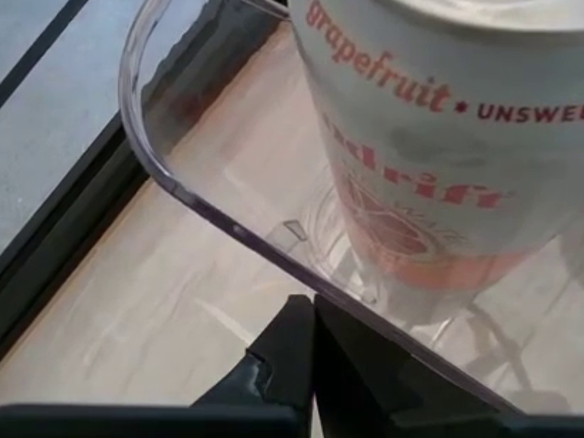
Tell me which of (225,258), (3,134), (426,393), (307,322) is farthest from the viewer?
(3,134)

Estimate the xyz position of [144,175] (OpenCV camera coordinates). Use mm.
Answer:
(-65, -19, 199)

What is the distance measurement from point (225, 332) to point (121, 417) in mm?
141

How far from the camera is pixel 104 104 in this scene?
1328mm

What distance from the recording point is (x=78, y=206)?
0.623ft

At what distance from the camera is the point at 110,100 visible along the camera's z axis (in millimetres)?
1328

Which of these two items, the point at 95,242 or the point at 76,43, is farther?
the point at 76,43

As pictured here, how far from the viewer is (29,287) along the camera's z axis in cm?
18.7

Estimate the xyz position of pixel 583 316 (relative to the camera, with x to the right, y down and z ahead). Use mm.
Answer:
(88, 30, 145)

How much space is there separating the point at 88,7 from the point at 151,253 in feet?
5.17

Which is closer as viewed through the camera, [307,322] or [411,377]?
[411,377]

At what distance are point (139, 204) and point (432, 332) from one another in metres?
0.13

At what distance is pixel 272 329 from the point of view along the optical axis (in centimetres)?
8.4

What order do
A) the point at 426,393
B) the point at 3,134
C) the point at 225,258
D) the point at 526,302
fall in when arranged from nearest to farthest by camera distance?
the point at 426,393 < the point at 526,302 < the point at 225,258 < the point at 3,134

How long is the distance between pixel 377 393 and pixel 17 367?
17.9 centimetres

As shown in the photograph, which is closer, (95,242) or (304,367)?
(304,367)

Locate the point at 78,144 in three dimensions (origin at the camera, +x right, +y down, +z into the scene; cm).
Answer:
(-62.3, -21.8, 130.1)

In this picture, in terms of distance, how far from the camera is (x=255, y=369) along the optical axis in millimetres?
67

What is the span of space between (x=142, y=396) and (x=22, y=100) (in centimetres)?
153.7

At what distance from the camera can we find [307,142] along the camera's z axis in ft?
0.65

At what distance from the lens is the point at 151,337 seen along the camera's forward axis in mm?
175

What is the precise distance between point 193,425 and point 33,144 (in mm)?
1538

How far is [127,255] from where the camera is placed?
0.19 meters
